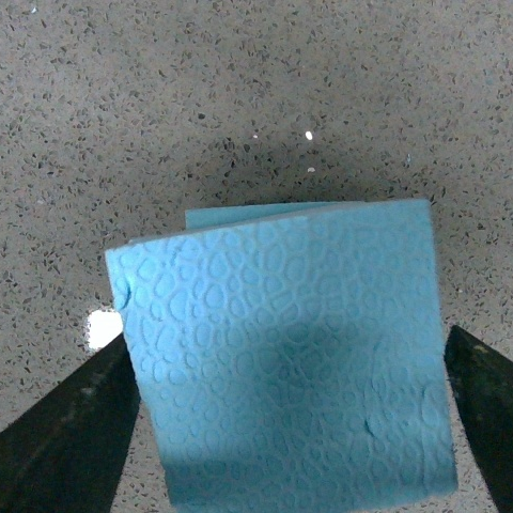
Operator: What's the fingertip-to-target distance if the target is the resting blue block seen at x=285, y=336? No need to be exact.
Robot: 1 in.
